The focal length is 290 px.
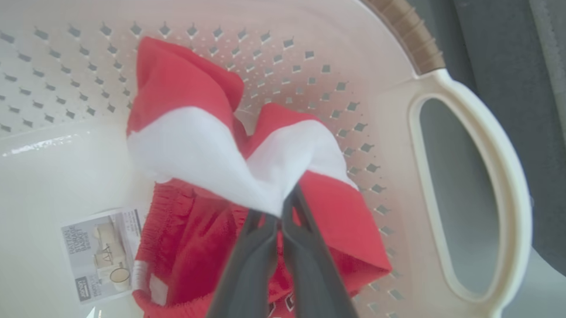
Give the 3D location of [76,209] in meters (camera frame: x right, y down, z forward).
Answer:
(-0.155, 0.038, 0.212)

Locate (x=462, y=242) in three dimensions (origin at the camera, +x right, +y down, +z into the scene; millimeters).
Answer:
(198, 92, 305)

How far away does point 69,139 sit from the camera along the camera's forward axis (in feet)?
0.695

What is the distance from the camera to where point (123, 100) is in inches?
8.11

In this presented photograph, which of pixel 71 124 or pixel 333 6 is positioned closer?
pixel 333 6

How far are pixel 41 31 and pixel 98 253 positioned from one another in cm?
15.7

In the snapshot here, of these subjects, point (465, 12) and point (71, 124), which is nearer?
point (71, 124)

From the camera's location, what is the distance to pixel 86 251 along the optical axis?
0.213m

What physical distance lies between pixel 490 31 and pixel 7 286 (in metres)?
0.434

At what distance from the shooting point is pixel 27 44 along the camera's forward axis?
0.144 m

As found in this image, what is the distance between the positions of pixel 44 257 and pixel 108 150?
0.296 feet

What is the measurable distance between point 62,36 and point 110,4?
0.035m

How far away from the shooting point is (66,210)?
0.210m

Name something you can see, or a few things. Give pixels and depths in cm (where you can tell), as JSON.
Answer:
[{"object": "paper label", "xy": [100, 261], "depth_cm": 21.5}, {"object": "clothing", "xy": [191, 144]}]

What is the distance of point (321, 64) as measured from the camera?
0.155m

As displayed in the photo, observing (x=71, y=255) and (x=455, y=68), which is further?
(x=455, y=68)

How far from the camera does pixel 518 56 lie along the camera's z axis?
229 millimetres

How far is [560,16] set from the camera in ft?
0.650
